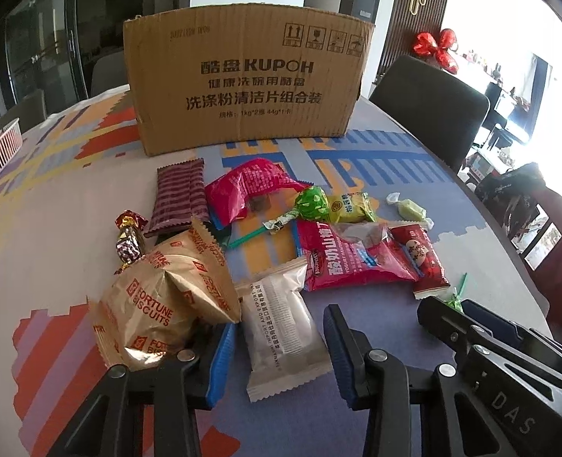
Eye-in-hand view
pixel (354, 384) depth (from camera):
2.5in.
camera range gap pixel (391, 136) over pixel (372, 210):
5.0in.
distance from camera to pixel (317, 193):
6.5in.
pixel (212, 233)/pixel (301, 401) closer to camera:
Pixel (301, 401).
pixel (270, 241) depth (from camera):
6.5in.
